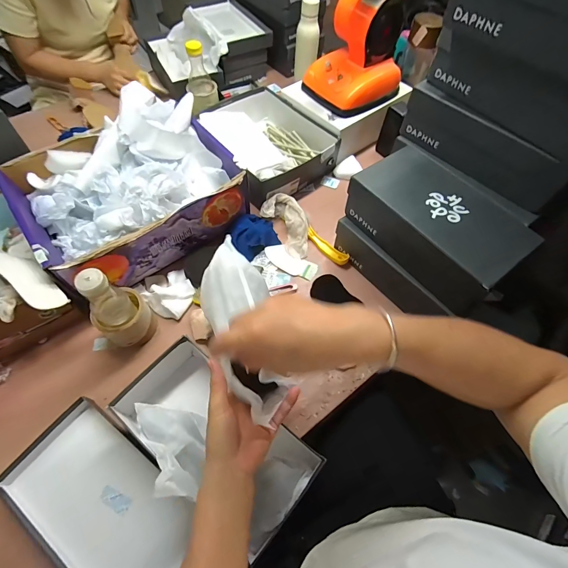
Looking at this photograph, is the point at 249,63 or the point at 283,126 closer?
the point at 283,126

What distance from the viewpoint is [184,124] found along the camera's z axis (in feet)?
2.322

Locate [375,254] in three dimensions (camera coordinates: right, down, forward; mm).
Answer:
(181, -57, 638)

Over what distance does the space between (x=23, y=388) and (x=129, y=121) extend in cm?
54.5

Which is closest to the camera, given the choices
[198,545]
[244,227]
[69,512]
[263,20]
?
[198,545]

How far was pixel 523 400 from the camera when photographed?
289 millimetres

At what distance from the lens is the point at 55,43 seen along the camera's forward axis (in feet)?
3.247

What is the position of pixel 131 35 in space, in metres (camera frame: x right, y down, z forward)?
(-0.485, -0.787, 1.043)

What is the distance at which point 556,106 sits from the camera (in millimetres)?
454

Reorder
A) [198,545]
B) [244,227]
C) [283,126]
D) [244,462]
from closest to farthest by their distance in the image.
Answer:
[198,545], [244,462], [244,227], [283,126]

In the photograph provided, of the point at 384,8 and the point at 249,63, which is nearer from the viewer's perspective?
the point at 384,8

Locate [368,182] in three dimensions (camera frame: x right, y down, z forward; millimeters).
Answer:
(151, -180, 581)

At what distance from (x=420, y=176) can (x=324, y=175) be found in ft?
1.026

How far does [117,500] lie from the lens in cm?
48.0

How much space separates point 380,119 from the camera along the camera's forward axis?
0.842m

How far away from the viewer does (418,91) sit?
0.590 metres

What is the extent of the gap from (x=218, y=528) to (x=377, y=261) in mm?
506

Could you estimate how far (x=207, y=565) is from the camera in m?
0.293

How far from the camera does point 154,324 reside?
2.076ft

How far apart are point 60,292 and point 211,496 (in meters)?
0.426

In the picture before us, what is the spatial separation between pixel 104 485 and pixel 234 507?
0.313 metres

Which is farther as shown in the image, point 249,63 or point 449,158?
point 249,63

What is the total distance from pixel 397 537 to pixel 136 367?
50.0cm
